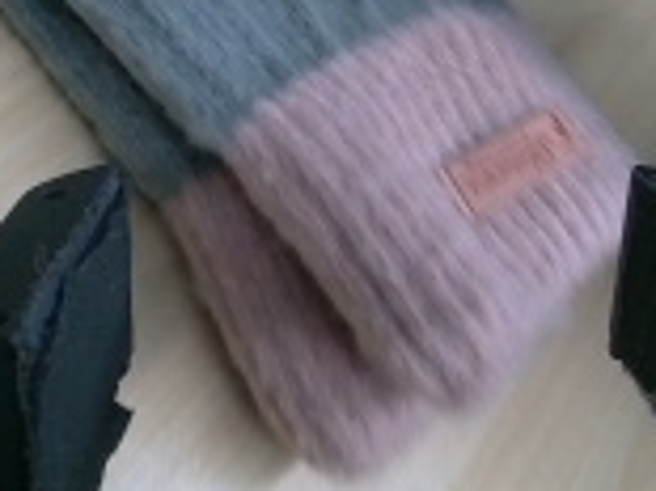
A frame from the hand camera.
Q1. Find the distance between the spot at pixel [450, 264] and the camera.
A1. 14.9 centimeters

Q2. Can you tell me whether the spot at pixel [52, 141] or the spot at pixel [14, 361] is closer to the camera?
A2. the spot at pixel [14, 361]

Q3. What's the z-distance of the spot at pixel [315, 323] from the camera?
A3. 14.1 centimeters

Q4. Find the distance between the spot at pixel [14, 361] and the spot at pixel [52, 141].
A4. 8.0 centimeters

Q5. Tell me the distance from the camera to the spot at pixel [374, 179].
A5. 14.7 centimeters

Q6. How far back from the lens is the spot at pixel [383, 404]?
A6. 14.1 centimeters

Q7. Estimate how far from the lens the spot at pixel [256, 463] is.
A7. 15.0 centimeters

